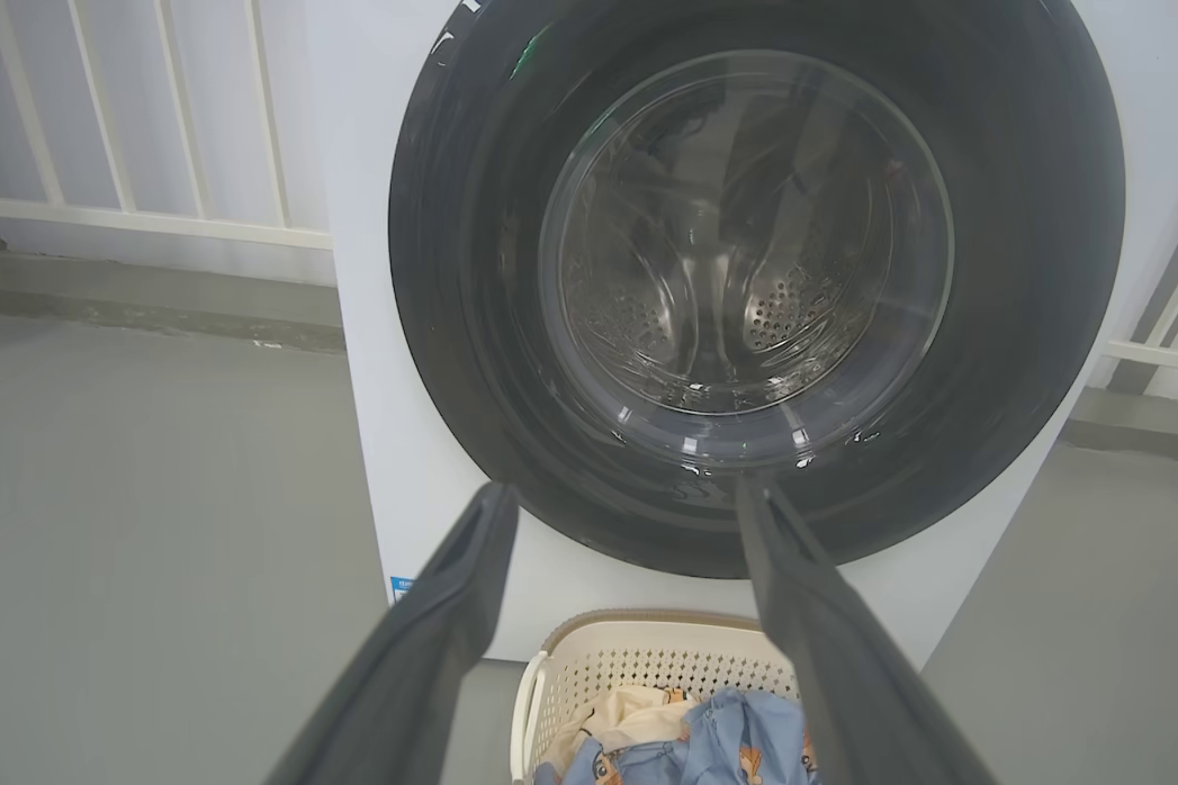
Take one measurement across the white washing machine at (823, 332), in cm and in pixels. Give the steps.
Real span ≈ 53.3 cm
Edges: (345, 332), (1108, 332)
Span in the image = 1108 − 345 = 763 px
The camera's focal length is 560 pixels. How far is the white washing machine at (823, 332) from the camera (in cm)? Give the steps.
Depth = focal length × real span / span in the image = 560 × 53.3 / 763 = 39.1 cm
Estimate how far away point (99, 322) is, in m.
1.209
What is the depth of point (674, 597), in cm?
54.7
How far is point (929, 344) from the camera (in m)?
0.408
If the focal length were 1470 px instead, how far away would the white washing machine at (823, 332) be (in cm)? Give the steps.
Depth = focal length × real span / span in the image = 1470 × 53.3 / 763 = 102.7 cm
